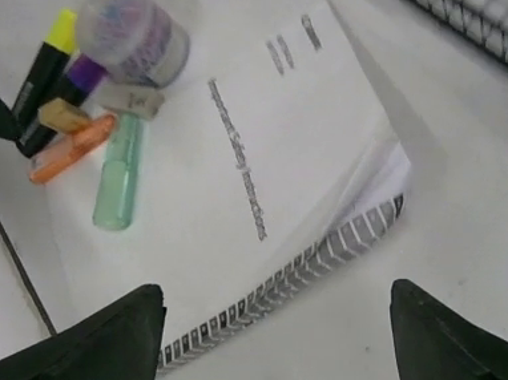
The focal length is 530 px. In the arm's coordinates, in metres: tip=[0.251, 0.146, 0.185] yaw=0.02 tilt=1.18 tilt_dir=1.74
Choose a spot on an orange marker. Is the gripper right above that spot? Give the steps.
Orange marker: at (51, 161)
Spot straight below the gripper: (386, 333)
Error right in the picture ≈ -0.250 m
Error up in the picture ≈ 0.138 m
Picture right, in the arm's axes = (cos(yaw), sin(yaw)) = (cos(0.02), sin(0.02)) = (1.000, 0.020)
Picture up, in the arm's axes = (-sin(yaw), cos(yaw)) = (-0.020, 1.000)
Move = error right × picture right + error up × picture up = -0.250 × (1.000, 0.020) + 0.138 × (-0.020, 1.000) = (-0.253, 0.133) m
Goal = tip + move = (0.251, 0.146) + (-0.253, 0.133) = (-0.002, 0.279) m
Length of the move = √((-0.253)² + 0.133²) = 0.286 m
Lined up (within 0.02 m)? 0.286 ≥ 0.02, so no
